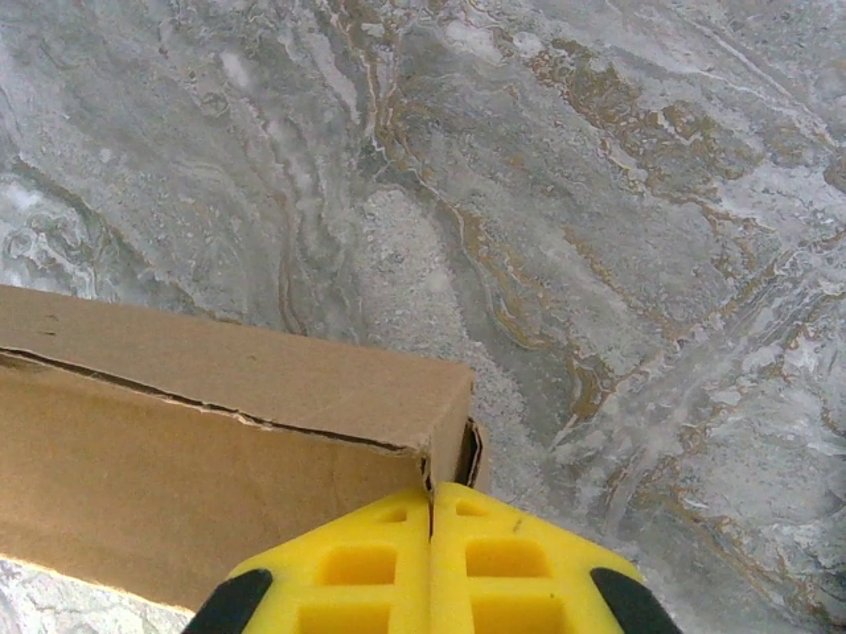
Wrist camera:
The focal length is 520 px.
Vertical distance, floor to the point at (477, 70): 0 cm
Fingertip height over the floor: 17 cm
